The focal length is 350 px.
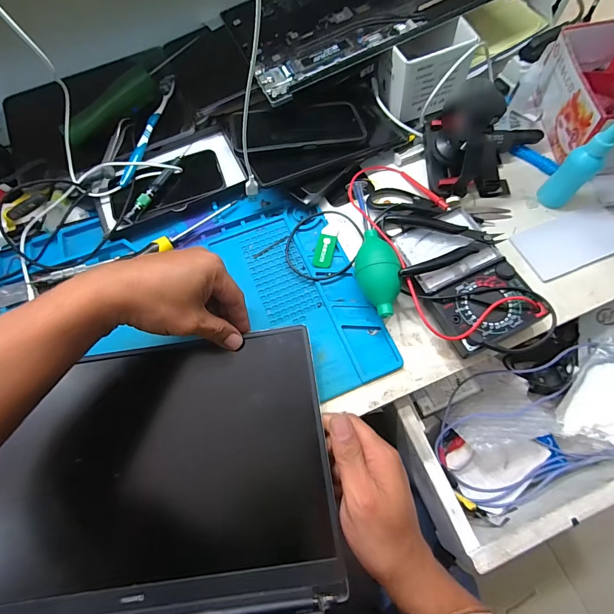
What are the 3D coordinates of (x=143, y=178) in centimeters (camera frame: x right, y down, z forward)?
(-21.6, -17.1, 43.4)

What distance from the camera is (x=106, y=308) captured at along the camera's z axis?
0.864ft

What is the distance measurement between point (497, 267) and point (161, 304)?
13.46 inches

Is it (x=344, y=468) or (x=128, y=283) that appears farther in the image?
(x=344, y=468)

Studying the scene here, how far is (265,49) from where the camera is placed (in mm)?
443

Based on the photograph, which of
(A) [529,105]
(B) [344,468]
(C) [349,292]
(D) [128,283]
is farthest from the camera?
(A) [529,105]

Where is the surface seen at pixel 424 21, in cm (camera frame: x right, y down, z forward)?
(15.1, -36.9, 42.2)

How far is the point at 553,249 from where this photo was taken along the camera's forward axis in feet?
1.401

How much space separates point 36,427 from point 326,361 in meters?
0.328

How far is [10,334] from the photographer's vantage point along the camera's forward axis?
231 millimetres

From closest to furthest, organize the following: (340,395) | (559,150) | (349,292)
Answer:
(340,395), (349,292), (559,150)

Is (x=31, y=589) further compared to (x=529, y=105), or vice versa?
(x=529, y=105)

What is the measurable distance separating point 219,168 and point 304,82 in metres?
0.155

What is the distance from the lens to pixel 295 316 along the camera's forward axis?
399mm

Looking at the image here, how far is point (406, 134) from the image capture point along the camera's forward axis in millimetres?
476

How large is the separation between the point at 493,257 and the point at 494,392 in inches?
6.93

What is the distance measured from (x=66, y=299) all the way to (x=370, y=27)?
484mm

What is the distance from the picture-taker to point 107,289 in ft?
0.856

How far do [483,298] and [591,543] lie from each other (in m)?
0.974

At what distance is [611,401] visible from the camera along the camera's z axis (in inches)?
15.72

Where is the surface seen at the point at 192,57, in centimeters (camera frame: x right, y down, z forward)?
(-17.5, -38.1, 49.0)

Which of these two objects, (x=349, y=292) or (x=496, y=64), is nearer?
(x=349, y=292)

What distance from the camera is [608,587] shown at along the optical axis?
92.3 cm
